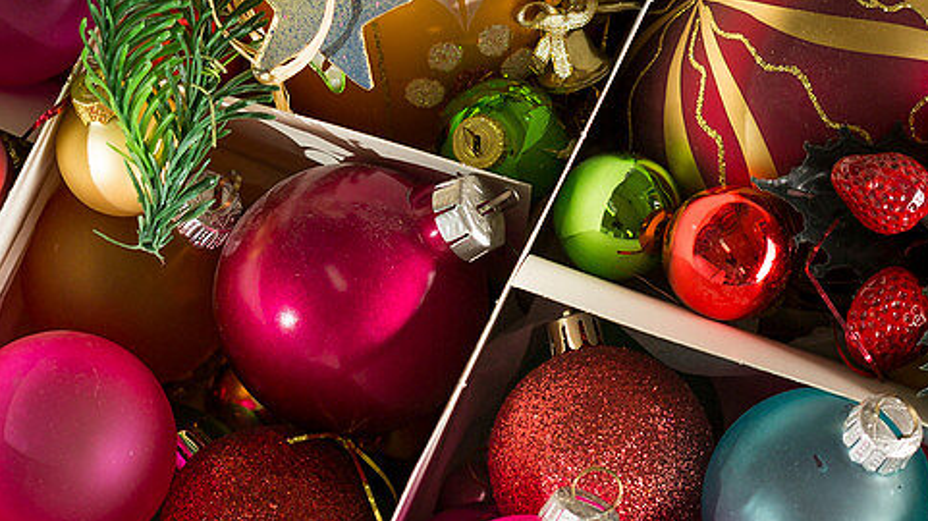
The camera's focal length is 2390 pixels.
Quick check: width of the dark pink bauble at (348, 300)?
7.1 cm.

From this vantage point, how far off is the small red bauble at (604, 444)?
62.1 cm.

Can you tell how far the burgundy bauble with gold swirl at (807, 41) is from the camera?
63.2 cm.

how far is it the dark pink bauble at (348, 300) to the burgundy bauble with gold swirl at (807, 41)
14.1 cm.

